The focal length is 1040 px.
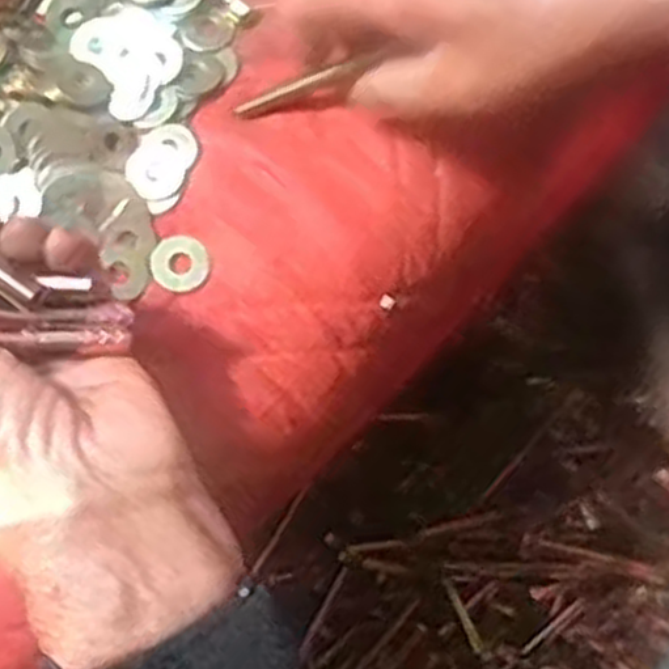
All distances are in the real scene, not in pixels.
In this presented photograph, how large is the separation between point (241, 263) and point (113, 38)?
0.359 ft

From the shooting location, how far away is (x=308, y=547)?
0.767m

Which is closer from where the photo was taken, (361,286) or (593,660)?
(361,286)

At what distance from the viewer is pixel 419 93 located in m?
0.355

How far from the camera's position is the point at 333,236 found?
0.388 metres

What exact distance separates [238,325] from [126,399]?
0.093 m

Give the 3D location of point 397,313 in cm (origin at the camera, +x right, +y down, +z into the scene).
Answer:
(2.3, -0.8, 40.1)

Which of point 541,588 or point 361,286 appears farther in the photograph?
point 541,588

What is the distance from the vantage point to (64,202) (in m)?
0.380

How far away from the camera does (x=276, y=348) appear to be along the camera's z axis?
383 mm

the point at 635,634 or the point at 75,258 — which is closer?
the point at 75,258

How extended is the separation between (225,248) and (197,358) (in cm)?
4.3

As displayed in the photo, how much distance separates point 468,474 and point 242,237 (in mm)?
426

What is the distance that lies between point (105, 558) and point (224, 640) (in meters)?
0.040

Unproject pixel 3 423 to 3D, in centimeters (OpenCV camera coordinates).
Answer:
(-8.8, 2.4, 27.3)

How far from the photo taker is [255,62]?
1.353 feet

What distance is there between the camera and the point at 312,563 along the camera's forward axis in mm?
762

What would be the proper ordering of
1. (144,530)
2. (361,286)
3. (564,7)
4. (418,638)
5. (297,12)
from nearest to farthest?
(144,530) → (564,7) → (297,12) → (361,286) → (418,638)

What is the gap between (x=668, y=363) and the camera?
77.9 cm

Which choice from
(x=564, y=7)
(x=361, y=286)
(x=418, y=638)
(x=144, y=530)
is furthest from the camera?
(x=418, y=638)

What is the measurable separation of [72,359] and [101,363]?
10 mm

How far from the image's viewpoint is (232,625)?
0.287 metres

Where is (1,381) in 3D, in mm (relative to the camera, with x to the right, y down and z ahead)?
(-91, 13, 281)
